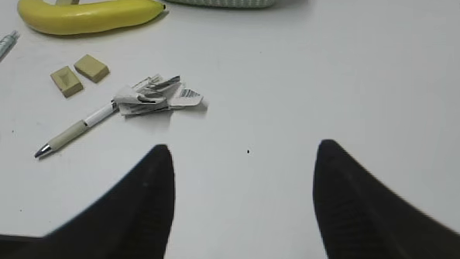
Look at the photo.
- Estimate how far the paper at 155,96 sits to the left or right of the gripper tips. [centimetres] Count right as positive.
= -9.2
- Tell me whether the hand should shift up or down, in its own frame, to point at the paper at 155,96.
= down
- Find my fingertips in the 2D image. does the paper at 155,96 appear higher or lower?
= higher
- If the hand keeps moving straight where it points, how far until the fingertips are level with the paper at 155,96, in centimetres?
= 26.9
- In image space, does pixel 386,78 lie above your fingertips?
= yes
